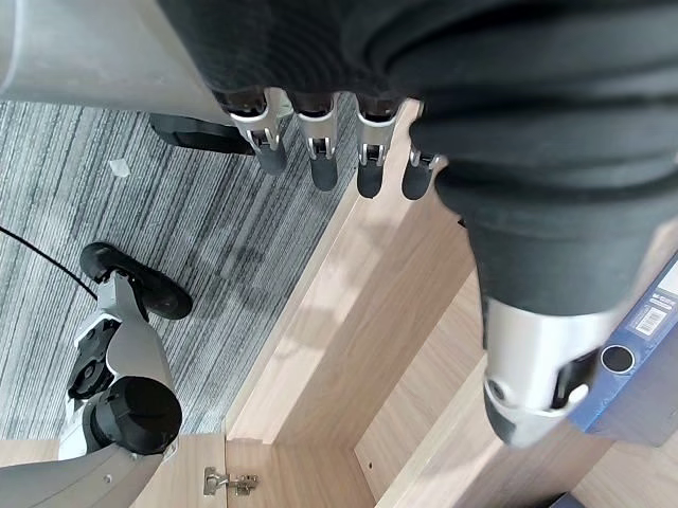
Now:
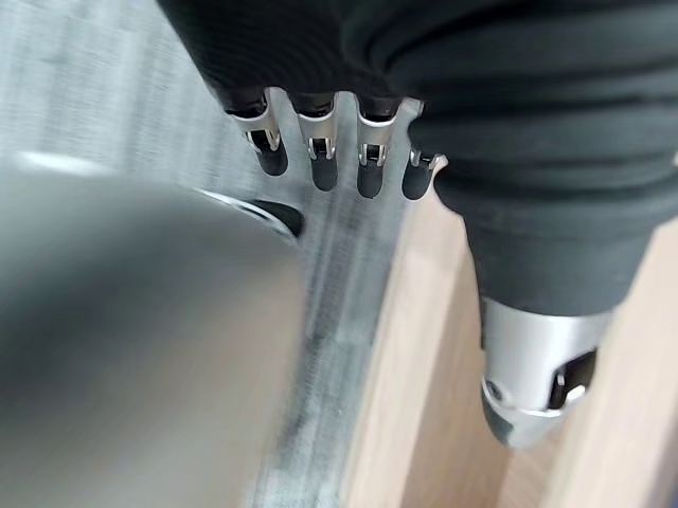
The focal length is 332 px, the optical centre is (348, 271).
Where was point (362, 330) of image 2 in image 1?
[281, 282]
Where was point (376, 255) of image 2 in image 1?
[312, 214]
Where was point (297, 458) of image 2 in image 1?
[187, 384]
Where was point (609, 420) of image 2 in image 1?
[448, 424]
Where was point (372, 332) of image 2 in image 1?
[289, 286]
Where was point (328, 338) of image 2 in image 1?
[244, 282]
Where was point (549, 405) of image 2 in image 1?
on the gripper
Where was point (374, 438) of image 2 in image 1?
[267, 379]
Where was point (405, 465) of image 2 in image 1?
[289, 404]
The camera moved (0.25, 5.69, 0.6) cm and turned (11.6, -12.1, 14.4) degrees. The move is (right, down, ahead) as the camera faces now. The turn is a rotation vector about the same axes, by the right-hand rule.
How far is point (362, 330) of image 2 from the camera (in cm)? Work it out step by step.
Same point in image 1: (281, 282)
Lens distortion: small
Without the rotation = (281, 282) rotated by (-11.6, 12.1, -14.4) degrees = (364, 357)
Parallax in y = 357 − 330 = 27 px
Pixels from centre = 357 − 271 = 86 px
Depth = (focal length × move down − pixels from centre × move ahead) ÷ parallax = (332 × 5.69 − 86 × 0.6) ÷ 27 = (1889.08 − 51.6) ÷ 27 = 1837.48 ÷ 27 = 68.1 cm
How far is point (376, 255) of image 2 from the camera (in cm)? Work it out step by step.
Same point in image 1: (312, 214)
Lens distortion: small
Without the rotation = (312, 214) rotated by (-11.6, 12.1, -14.4) degrees = (377, 283)
Parallax in y = 283 − 255 = 28 px
Pixels from centre = 283 − 271 = 12 px
Depth = (focal length × move down − pixels from centre × move ahead) ÷ parallax = (332 × 5.69 − 12 × 0.6) ÷ 28 = (1889.08 − 7.2) ÷ 28 = 1881.88 ÷ 28 = 67.2 cm
